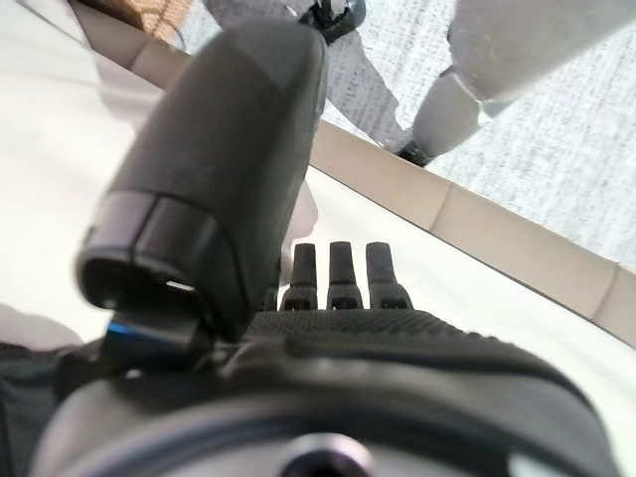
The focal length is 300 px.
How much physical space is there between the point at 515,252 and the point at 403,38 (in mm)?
457

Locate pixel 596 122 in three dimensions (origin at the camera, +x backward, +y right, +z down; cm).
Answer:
(-55.0, 56.4, -21.3)

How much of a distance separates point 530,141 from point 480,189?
4.80 inches

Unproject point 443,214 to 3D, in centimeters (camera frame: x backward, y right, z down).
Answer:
(-38.1, 19.0, -2.9)

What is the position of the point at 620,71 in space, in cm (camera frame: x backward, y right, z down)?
(-53.0, 59.7, -30.3)

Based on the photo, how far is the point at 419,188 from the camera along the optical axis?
39.0 cm

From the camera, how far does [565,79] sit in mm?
547

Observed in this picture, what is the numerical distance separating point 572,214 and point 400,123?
37.3 cm

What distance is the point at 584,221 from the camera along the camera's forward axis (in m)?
0.575

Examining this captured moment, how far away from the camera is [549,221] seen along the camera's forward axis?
0.583m

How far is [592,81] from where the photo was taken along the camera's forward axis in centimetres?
54.0

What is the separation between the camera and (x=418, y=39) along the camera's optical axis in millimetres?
575

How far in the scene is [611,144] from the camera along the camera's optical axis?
551mm

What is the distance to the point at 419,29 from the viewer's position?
57.2 cm

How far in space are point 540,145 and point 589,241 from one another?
213mm

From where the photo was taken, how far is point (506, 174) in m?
0.584
